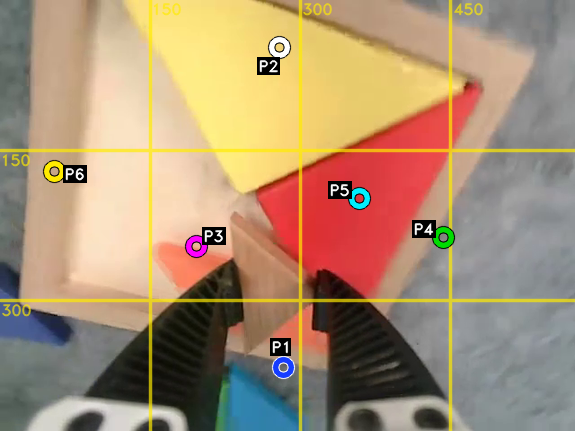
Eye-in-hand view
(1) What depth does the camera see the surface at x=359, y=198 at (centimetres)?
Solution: 13.0
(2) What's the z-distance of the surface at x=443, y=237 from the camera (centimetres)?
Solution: 15.7
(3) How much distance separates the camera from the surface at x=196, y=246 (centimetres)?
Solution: 13.9
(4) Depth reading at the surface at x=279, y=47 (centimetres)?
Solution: 10.7
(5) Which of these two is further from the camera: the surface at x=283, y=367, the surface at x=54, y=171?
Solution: surface at x=283, y=367
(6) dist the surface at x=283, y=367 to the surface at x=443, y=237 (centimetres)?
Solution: 8.8
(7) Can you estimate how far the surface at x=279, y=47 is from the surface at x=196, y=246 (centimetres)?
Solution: 7.0
